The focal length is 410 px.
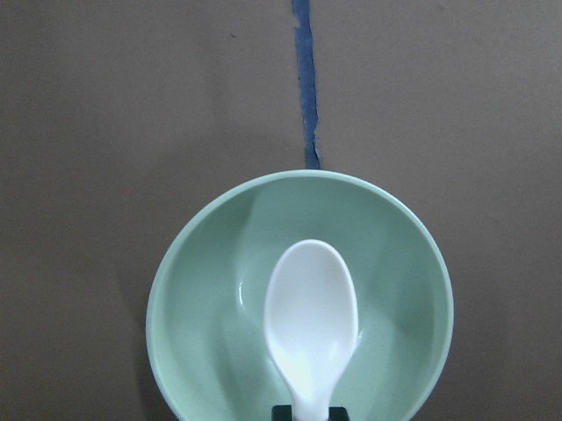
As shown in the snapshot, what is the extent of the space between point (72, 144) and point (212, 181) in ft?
0.243

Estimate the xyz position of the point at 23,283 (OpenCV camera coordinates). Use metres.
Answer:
(-0.137, 0.038, 0.217)

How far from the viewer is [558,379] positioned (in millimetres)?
258

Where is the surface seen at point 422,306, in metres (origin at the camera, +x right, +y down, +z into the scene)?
(0.069, 0.046, 0.200)

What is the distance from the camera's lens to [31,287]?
0.714ft

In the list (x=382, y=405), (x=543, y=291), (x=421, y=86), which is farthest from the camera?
(x=543, y=291)

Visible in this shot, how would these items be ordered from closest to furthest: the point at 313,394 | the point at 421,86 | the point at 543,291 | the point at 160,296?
the point at 313,394
the point at 160,296
the point at 421,86
the point at 543,291

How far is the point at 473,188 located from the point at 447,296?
0.082 m

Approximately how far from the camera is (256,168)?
0.224 metres

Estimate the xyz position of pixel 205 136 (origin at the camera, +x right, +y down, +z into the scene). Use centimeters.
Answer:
(-4.1, -4.1, 21.9)

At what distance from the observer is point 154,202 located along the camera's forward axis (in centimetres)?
22.0

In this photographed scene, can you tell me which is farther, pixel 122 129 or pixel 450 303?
pixel 122 129

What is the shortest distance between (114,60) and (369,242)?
0.161 meters

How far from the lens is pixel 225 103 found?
0.219 metres

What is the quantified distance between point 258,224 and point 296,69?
87mm

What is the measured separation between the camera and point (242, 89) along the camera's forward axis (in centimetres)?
21.9

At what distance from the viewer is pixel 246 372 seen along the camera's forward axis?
0.709ft

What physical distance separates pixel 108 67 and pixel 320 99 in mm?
112

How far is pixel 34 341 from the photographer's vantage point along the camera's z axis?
220mm

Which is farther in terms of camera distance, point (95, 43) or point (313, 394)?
point (95, 43)

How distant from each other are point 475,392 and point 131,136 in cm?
25.3

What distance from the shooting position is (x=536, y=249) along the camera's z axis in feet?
0.815

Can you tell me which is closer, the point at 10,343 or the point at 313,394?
the point at 313,394
